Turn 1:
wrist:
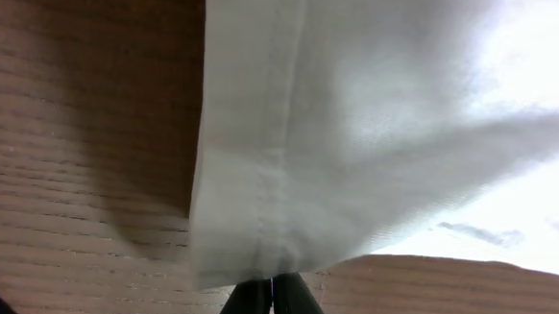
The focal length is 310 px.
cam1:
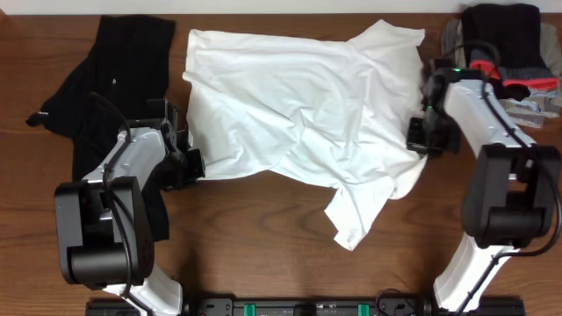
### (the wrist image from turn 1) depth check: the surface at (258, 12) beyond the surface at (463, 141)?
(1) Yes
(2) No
(2) No

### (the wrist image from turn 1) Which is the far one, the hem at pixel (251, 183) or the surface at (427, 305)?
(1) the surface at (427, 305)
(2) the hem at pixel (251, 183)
(1) the surface at (427, 305)

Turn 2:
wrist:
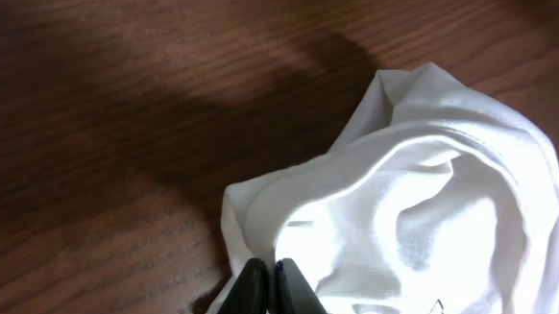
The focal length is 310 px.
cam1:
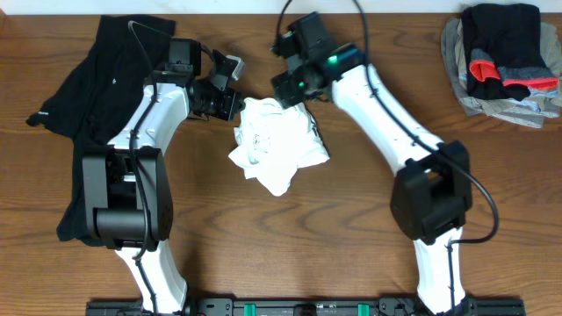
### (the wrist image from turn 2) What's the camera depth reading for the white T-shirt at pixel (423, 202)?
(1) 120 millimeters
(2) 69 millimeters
(1) 120 millimeters

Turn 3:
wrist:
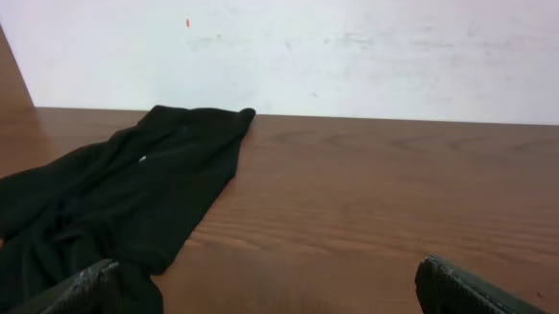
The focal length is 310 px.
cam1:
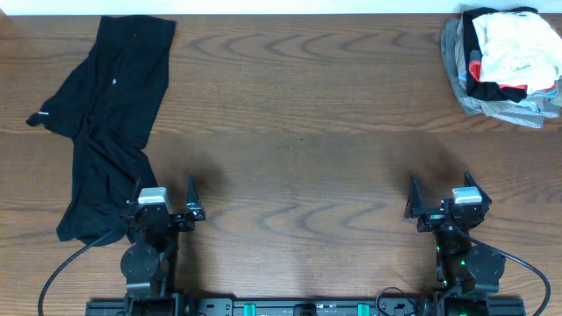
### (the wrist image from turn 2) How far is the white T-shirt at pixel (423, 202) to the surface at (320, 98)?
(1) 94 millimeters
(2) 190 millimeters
(1) 94 millimeters

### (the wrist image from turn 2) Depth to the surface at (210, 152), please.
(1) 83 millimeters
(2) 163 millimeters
(2) 163 millimeters

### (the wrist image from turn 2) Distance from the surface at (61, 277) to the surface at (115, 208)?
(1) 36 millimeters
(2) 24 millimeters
(1) 36 millimeters

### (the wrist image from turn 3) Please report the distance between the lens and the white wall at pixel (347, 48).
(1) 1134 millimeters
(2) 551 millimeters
(2) 551 millimeters

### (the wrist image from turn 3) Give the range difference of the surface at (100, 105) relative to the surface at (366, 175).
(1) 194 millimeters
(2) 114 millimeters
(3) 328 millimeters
(1) 194 millimeters

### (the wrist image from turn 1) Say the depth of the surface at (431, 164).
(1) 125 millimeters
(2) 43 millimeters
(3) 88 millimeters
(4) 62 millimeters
(3) 88 millimeters

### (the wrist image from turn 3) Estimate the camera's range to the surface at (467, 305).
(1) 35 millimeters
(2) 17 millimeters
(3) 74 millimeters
(3) 74 millimeters

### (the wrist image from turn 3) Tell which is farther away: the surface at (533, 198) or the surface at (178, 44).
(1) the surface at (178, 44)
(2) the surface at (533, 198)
(1) the surface at (178, 44)

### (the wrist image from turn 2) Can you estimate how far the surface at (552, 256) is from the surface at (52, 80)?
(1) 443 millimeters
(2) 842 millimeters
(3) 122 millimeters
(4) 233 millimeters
(4) 233 millimeters

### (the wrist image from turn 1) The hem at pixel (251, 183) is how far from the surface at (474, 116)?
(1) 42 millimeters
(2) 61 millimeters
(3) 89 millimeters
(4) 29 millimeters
(2) 61 millimeters

